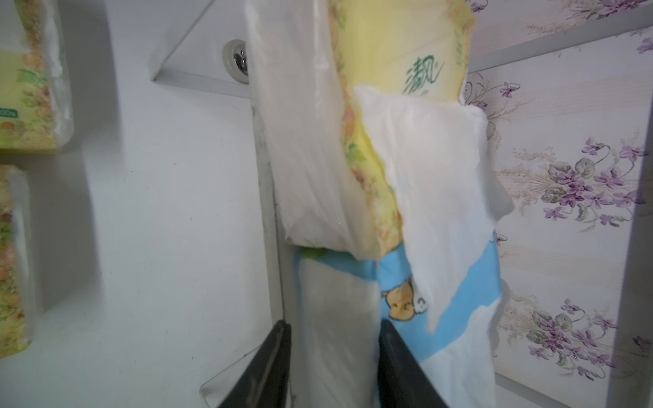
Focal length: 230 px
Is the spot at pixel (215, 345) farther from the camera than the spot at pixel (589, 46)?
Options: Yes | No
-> No
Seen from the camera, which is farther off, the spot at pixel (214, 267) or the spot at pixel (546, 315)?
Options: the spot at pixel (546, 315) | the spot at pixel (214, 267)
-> the spot at pixel (546, 315)
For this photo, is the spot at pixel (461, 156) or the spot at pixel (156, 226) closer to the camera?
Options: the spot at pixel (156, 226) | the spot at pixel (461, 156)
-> the spot at pixel (461, 156)
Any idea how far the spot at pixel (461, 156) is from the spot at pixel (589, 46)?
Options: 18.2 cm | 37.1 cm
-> 37.1 cm
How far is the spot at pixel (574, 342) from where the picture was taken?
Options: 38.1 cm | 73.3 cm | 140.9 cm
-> 38.1 cm
